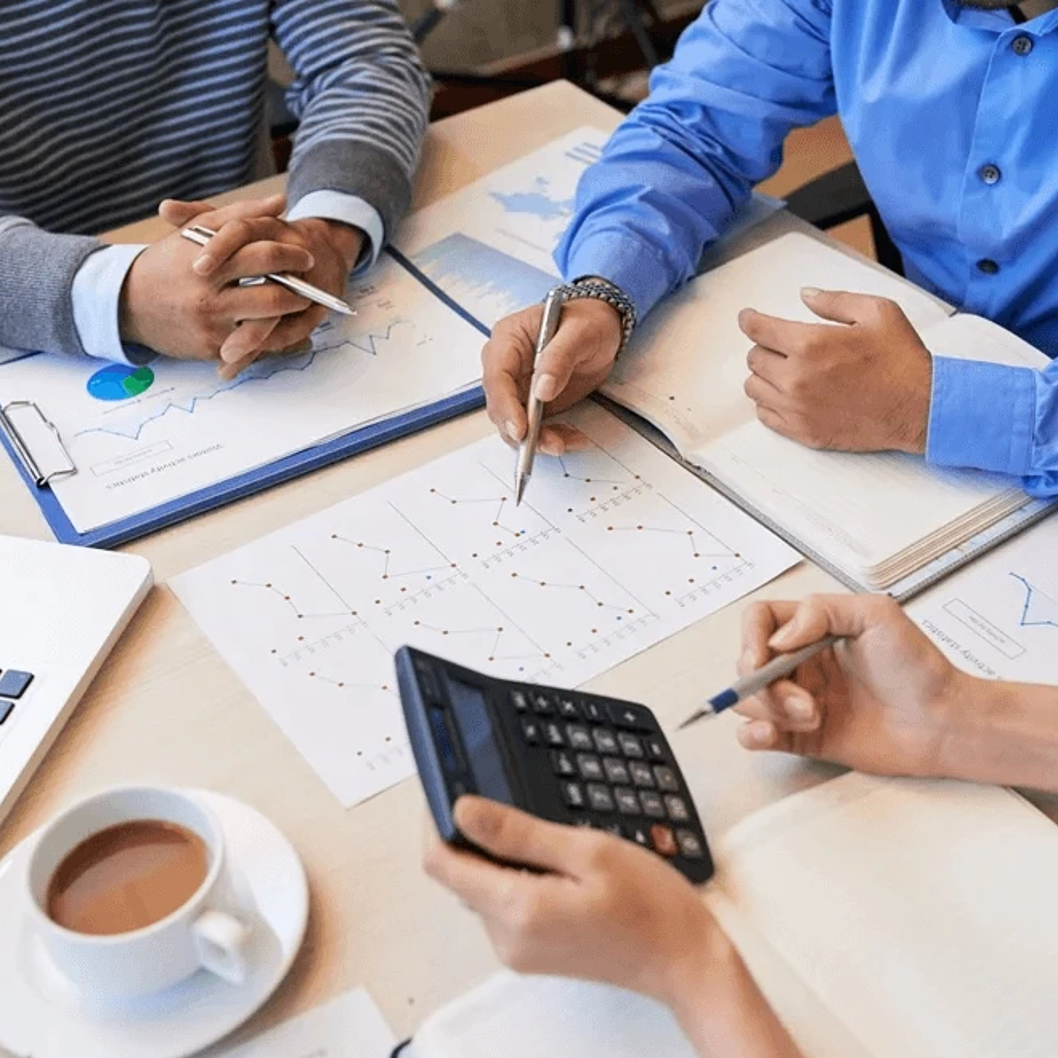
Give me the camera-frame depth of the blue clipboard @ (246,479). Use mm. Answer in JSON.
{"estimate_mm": 1028}

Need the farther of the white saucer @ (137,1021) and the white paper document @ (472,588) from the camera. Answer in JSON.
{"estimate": "white paper document"}

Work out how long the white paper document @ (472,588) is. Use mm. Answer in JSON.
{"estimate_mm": 281}

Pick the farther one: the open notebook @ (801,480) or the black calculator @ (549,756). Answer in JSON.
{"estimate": "open notebook"}

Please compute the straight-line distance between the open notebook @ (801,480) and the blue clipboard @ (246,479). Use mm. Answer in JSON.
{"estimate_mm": 305}

